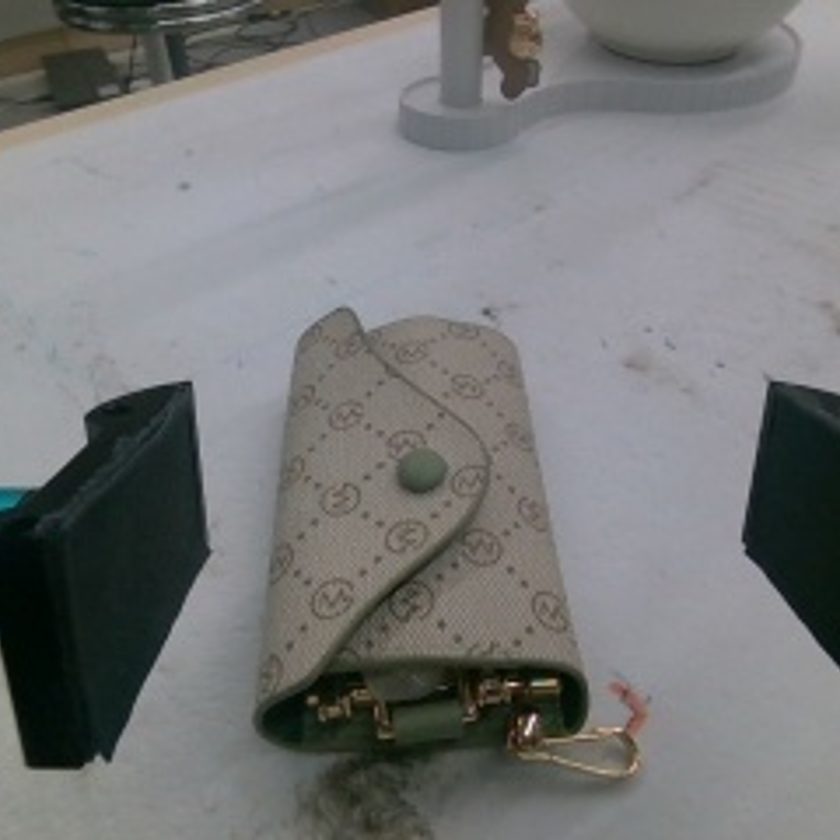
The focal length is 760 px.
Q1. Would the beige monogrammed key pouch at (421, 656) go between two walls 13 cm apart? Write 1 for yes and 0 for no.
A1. 1

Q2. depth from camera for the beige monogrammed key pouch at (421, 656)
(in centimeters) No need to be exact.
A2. About 14 cm

